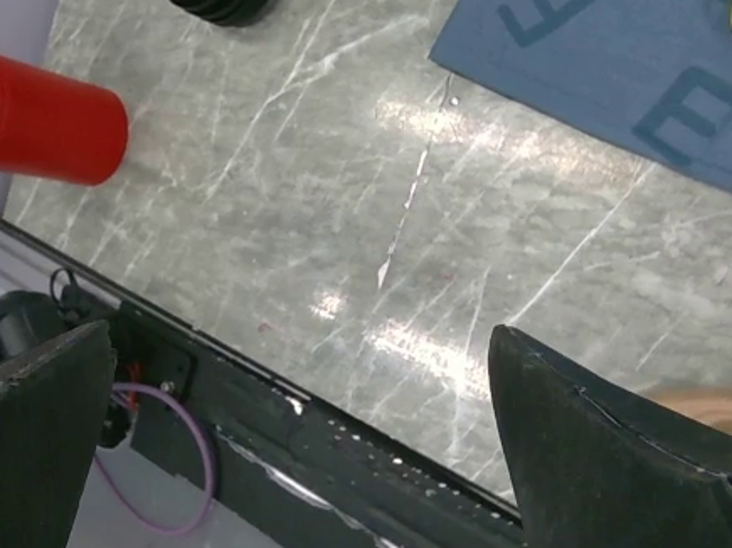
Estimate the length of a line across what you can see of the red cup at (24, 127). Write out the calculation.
True size ~ 9.8 cm
Endpoints: (13, 172), (39, 69)
Size in the image = sqrt((39 - 13)**2 + (172 - 69)**2) = 106 px
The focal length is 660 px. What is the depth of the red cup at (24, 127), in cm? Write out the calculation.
Distance from the camera = focal length * true size / size in the image = 660 * 9.8 / 106 = 61.0 cm
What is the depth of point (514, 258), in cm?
46.2
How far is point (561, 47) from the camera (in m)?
0.445
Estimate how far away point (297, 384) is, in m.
0.554
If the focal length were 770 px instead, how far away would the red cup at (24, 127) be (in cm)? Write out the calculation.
Distance from the camera = focal length * true size / size in the image = 770 * 9.8 / 106 = 71.2 cm
